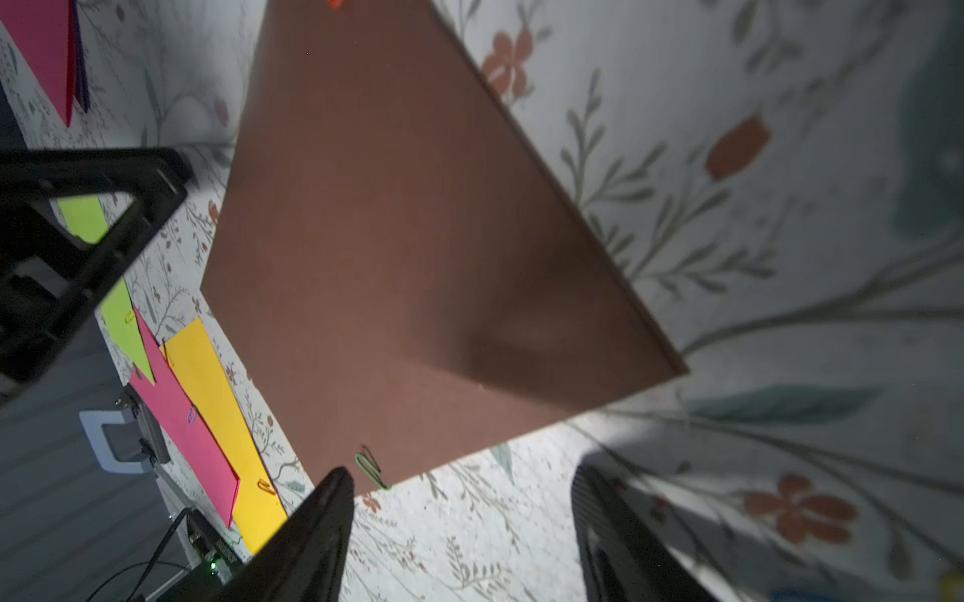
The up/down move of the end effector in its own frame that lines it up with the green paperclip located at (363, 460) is 2.0 inches down.
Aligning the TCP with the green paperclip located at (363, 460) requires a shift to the left.
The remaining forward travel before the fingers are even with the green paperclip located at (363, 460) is 1.9 inches.
